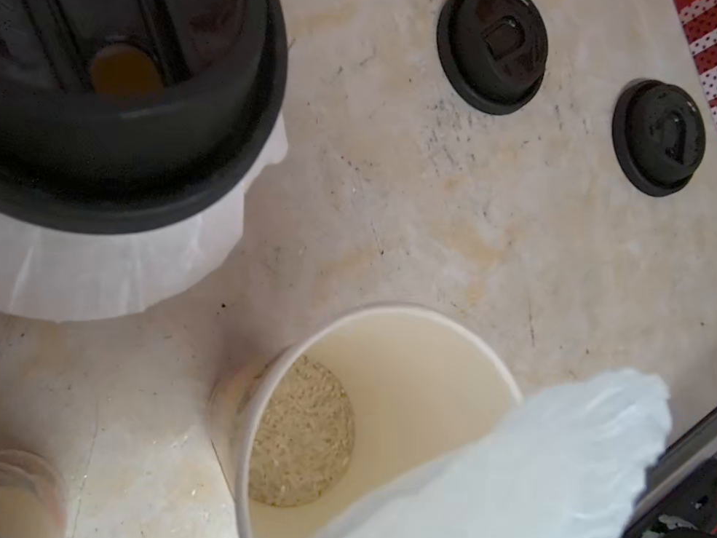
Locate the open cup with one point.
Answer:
(378, 426)

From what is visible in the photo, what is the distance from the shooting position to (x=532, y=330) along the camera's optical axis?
37.2 cm

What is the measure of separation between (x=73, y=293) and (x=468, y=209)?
301 mm

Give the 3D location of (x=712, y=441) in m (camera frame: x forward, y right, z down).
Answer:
(0.430, 0.294, 0.138)

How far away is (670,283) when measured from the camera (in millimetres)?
443

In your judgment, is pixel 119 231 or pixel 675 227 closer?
pixel 119 231

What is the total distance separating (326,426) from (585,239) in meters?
0.254

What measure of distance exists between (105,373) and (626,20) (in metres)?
0.486

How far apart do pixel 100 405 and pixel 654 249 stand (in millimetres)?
435

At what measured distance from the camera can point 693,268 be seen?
457mm

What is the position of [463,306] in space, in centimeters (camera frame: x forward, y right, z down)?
(34.9, 7.1, 2.6)

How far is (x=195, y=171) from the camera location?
105 mm

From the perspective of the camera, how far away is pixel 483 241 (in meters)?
0.366

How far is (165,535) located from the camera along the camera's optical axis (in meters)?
0.244

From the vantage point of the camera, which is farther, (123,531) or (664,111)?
(664,111)

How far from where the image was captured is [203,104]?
9.6cm

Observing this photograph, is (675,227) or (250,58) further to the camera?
(675,227)

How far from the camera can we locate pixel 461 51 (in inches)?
14.39
